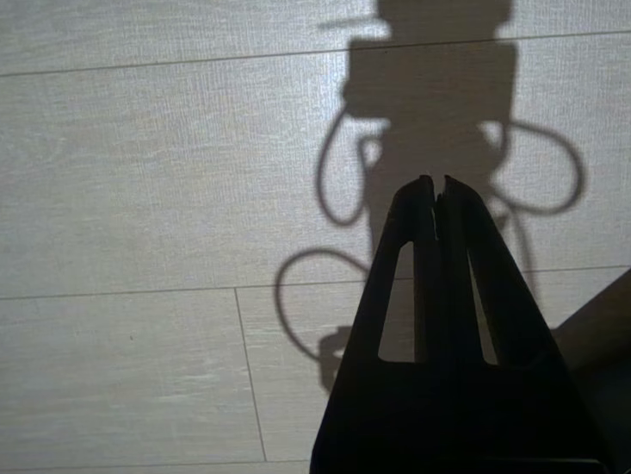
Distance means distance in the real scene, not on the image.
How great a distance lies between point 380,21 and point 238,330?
11.83 inches

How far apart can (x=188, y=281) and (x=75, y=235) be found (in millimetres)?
105

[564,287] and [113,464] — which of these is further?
[113,464]

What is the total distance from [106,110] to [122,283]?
0.156 metres

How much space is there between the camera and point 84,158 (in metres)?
0.495

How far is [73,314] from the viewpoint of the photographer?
0.555 m

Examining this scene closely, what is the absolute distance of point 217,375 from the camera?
1.828 feet

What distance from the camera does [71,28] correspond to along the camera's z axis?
0.458 metres

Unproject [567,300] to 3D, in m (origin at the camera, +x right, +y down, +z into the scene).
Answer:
(0.226, 0.057, 0.478)

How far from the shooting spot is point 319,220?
484mm

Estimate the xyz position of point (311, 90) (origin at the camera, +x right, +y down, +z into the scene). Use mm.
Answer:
(-2, -116, 446)

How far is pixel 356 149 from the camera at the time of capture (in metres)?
0.458

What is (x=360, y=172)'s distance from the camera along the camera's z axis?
46.5 centimetres

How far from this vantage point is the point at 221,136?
1.544 ft

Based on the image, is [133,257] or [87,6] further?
[133,257]

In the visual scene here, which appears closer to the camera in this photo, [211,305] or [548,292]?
[548,292]

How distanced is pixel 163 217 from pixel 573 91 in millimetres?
358
